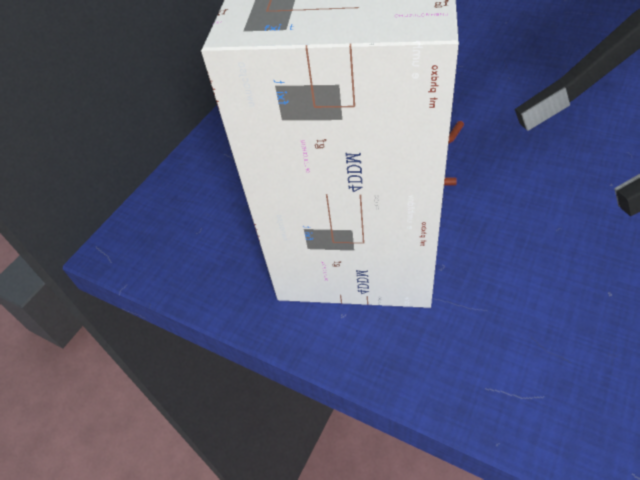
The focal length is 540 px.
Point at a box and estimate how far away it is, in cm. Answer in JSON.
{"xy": [340, 139], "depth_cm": 23.5}
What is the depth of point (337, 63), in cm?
20.6
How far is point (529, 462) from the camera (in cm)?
27.2
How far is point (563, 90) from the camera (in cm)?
27.6
